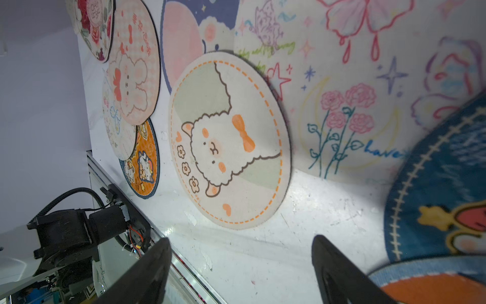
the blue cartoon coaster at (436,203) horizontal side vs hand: Right.
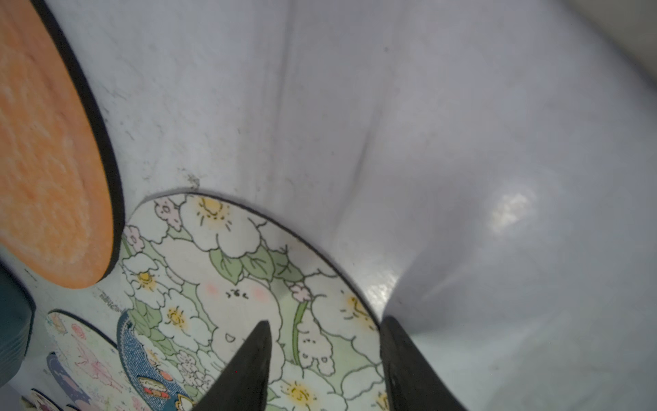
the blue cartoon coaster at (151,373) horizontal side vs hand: Left.
